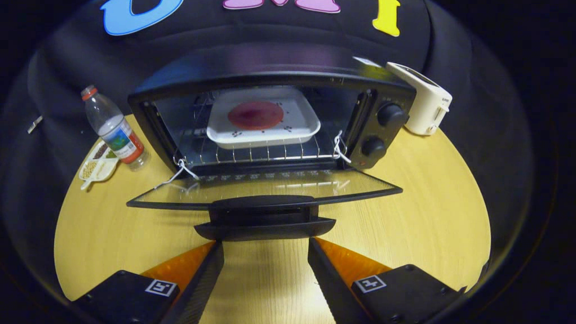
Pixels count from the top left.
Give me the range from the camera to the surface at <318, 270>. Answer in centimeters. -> 11.0 centimeters.
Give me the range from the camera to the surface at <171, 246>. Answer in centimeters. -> 18.0 centimeters.
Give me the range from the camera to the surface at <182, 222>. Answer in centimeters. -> 21.2 centimeters.
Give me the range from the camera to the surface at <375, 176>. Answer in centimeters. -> 30.0 centimeters.
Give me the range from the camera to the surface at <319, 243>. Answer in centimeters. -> 13.6 centimeters.
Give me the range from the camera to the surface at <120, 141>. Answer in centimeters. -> 21.1 centimeters.
